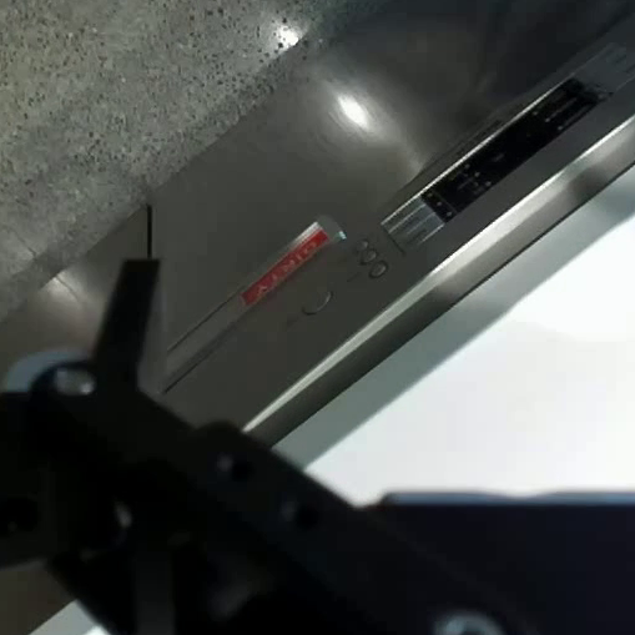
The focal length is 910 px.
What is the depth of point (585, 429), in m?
0.49
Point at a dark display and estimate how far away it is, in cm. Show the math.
Location: (573, 97)
Edge pixels: (431, 209), (587, 87)
Size in pixels = √((587 - 431)² + (209 - 87)²) = 198 px
True size ≈ 11.7 cm
Distance = focal length × true size / size in pixels = 910 × 11.7 / 198 = 53.8 cm
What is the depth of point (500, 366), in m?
0.48
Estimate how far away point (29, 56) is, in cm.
125.5
